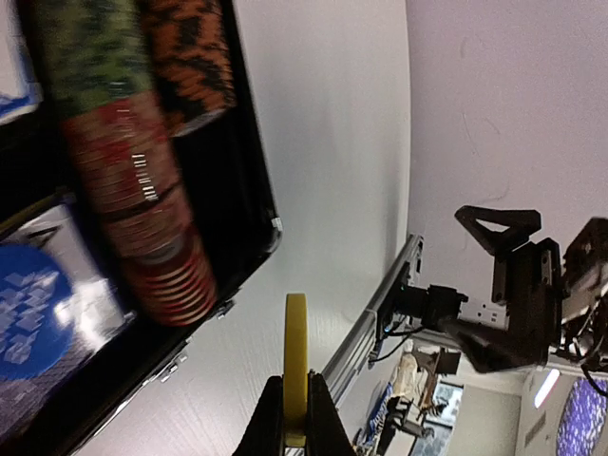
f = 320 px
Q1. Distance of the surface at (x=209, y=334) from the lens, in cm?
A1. Around 21.2 cm.

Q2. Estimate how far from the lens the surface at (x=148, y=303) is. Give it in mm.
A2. Somewhere near 129 mm.

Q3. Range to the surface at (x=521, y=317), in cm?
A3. About 21.8 cm from the camera.

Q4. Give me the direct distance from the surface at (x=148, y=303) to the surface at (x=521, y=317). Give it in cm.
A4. Best guess: 27.2 cm.

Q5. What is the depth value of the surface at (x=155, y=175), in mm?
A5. 109 mm or so.

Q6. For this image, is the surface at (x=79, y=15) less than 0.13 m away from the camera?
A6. Yes.

